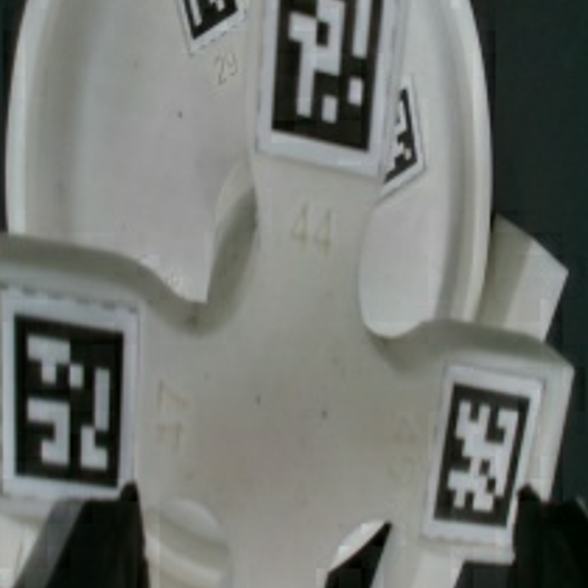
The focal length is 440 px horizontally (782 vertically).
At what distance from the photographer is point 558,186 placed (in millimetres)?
218

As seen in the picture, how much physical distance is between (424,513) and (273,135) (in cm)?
6.0

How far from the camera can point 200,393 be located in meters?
0.091

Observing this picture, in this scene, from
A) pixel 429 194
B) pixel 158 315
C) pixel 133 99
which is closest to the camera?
pixel 158 315

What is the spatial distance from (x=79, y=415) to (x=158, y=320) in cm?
1.9

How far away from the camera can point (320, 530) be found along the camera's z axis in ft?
0.338

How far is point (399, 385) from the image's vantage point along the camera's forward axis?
0.098 m

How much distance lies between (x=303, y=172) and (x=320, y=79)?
0.034ft

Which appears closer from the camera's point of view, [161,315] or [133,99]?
[161,315]

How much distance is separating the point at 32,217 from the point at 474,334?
165 mm

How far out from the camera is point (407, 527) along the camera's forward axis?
4.15 inches

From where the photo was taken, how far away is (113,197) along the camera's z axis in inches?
7.42

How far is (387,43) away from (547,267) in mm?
140

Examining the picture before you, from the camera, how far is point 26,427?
87mm

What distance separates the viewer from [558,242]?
22.3cm

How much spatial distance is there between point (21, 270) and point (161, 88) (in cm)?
11.1

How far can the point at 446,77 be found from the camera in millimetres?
191

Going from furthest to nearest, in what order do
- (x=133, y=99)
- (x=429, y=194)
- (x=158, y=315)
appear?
(x=429, y=194) > (x=133, y=99) > (x=158, y=315)

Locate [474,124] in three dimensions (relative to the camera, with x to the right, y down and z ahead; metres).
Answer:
(0.077, -0.041, 0.188)

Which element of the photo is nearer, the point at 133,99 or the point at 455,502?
the point at 455,502

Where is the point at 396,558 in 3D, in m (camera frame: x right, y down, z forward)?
(0.052, 0.076, 0.225)

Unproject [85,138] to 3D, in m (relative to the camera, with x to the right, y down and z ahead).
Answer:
(-0.086, -0.036, 0.183)
